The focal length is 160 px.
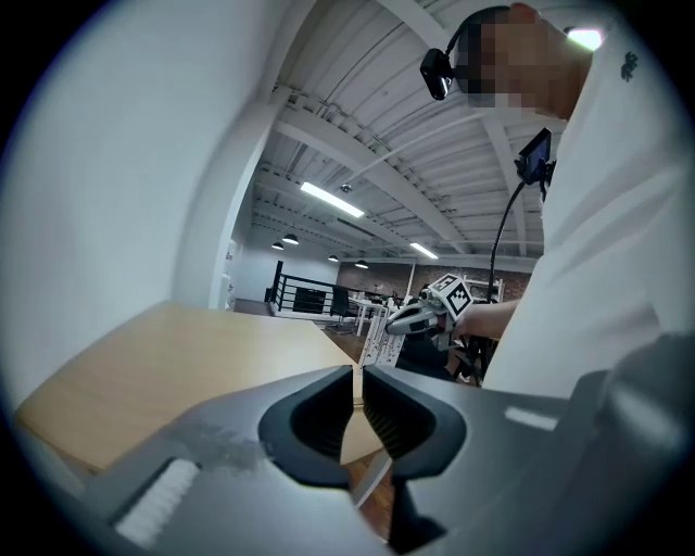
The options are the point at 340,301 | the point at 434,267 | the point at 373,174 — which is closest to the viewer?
the point at 373,174

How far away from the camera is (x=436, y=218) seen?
9.670 ft

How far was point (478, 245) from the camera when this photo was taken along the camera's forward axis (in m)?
3.75

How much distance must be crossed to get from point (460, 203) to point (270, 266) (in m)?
4.96

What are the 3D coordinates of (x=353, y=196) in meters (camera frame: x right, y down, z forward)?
(0.057, -1.752, 3.191)

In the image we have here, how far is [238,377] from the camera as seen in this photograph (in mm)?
402

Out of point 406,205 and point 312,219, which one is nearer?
point 406,205

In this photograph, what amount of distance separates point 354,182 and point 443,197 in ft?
5.42

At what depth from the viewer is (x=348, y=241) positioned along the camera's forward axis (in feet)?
16.20

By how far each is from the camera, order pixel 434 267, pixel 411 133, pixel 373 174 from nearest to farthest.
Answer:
pixel 411 133
pixel 373 174
pixel 434 267

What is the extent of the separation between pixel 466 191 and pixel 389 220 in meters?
2.00

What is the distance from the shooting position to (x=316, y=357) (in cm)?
67.0

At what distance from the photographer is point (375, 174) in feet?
6.72

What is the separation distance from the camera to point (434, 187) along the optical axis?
94.32 inches

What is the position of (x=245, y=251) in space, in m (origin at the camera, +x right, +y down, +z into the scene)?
(-3.097, -0.848, 4.334)

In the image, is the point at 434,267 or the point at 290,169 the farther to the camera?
the point at 434,267

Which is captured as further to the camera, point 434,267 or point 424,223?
point 434,267

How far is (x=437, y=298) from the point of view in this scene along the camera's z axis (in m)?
0.33

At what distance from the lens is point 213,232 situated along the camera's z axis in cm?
102.0

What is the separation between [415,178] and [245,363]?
120.70 inches

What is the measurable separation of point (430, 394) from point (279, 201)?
194.90 inches

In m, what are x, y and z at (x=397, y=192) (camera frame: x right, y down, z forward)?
(0.734, -1.359, 2.321)

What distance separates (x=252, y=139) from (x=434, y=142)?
2.03m
